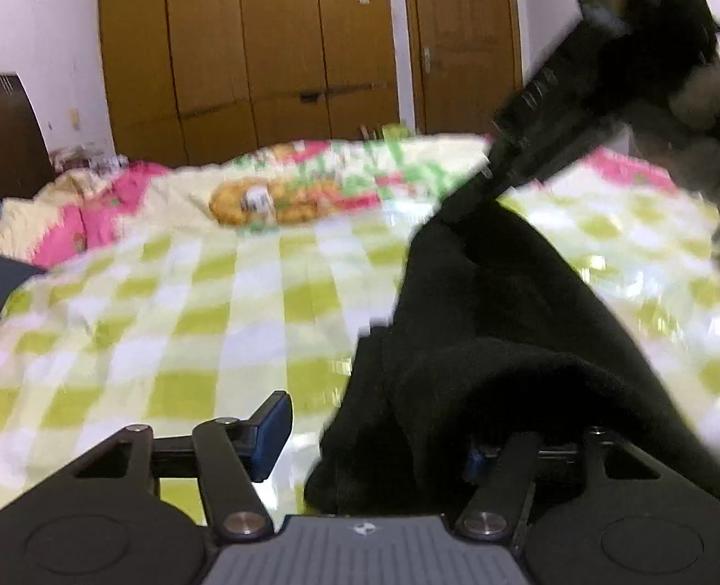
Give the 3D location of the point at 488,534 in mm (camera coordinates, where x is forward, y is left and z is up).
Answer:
(56, -21, -39)

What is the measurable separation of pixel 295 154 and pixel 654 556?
3.748 feet

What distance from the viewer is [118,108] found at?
6.136 ft

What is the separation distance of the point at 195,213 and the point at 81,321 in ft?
1.405

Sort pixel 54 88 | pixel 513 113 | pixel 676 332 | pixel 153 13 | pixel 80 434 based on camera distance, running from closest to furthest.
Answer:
pixel 513 113, pixel 80 434, pixel 676 332, pixel 54 88, pixel 153 13

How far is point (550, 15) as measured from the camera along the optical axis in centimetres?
226.8

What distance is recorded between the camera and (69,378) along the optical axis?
30.4 cm

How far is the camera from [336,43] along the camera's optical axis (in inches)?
77.71

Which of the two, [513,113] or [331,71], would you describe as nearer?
[513,113]

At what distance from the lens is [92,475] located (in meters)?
0.070

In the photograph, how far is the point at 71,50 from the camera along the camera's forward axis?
54.04 inches

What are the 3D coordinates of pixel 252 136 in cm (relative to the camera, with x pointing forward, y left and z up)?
(212.9, 60.0, 87.7)

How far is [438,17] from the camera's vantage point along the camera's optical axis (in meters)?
2.447

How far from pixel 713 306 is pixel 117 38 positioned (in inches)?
104.55

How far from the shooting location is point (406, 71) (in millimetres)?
2610

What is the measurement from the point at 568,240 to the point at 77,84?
2.194m

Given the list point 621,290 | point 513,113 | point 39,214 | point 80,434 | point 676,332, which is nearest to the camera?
point 513,113

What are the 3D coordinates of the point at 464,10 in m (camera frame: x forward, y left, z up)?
(2.442, -0.766, 2.108)

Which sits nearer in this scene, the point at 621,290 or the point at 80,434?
the point at 80,434

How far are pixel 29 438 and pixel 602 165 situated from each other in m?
1.225

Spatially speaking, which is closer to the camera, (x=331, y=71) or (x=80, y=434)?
(x=80, y=434)

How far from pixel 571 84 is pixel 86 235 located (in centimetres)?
83.4

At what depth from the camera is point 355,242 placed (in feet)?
1.838
